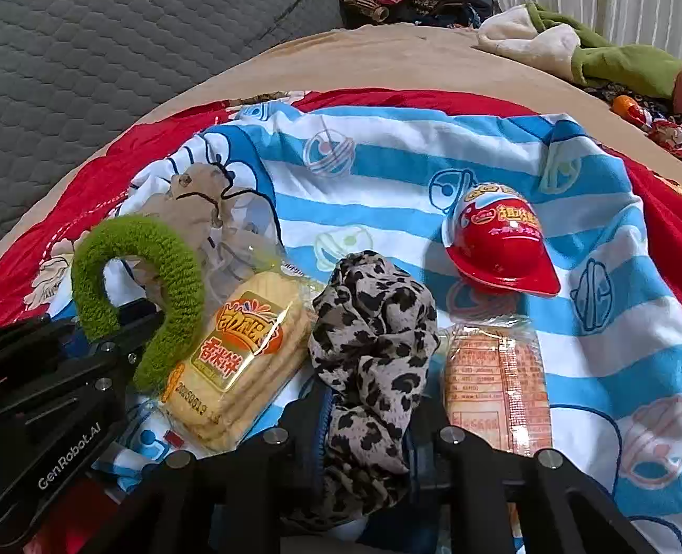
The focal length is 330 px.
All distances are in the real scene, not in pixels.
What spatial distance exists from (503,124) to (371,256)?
0.469 ft

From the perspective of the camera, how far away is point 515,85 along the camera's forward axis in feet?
1.393

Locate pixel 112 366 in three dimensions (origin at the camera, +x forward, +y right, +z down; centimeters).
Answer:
(10.0, -9.1, 3.4)

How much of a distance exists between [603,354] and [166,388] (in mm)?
193

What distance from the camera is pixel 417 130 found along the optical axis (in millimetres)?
186

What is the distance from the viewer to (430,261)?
169 millimetres

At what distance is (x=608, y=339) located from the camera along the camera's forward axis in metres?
0.110

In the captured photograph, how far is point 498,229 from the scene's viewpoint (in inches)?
4.88

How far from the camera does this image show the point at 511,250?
0.406 feet

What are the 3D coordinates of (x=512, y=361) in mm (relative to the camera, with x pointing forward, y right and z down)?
(102, 61, 30)

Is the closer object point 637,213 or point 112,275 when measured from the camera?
point 637,213

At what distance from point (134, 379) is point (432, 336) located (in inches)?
4.69

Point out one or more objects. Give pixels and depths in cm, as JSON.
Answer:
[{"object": "blue-and-white striped cartoon blanket", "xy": [633, 344], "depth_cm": 9.2}, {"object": "leopard-print scrunchie", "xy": [375, 344], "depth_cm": 9.4}, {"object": "small red helmet-shaped pack", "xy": [502, 254], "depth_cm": 12.5}]

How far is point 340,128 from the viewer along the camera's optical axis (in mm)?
201

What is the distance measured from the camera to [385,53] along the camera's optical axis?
583mm

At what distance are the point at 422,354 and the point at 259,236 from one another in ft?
0.348

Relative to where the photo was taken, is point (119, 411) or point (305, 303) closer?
point (119, 411)
